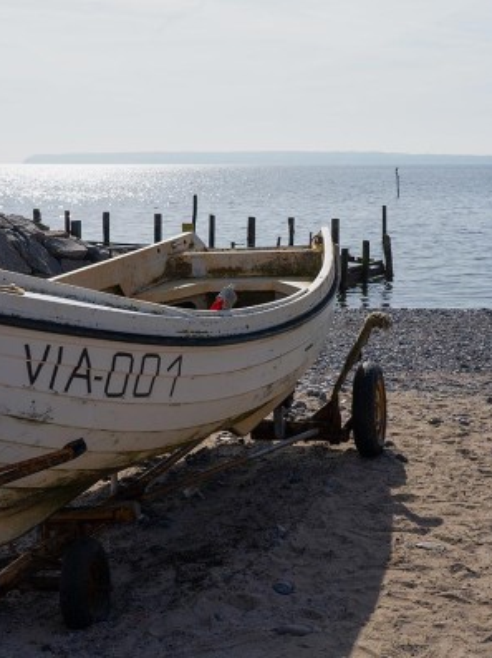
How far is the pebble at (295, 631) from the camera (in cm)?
567.6
